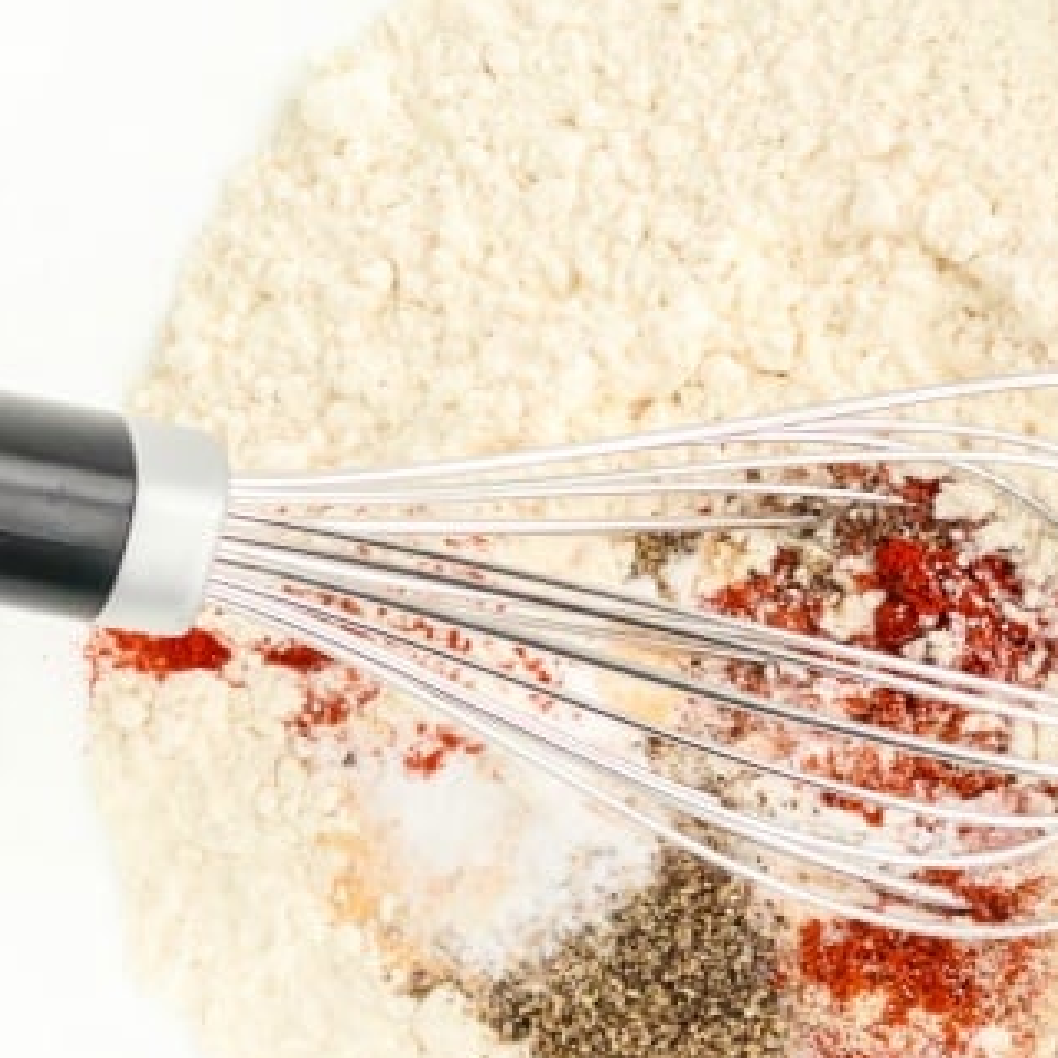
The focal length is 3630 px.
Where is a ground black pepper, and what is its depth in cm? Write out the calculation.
Location: (666, 1006)
Edges: (500, 980), (788, 1053)
Size in the image = √((788 - 500)² + (1053 - 980)²) = 297 px
Real size ≈ 3.7 cm
Distance from the camera = focal length · real size / size in the image = 3630 · 3.7 / 297 = 45.2 cm
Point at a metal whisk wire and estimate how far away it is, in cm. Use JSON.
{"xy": [755, 679], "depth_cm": 46.0}
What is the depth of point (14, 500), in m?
0.394
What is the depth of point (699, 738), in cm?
45.2
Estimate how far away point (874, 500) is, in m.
0.455
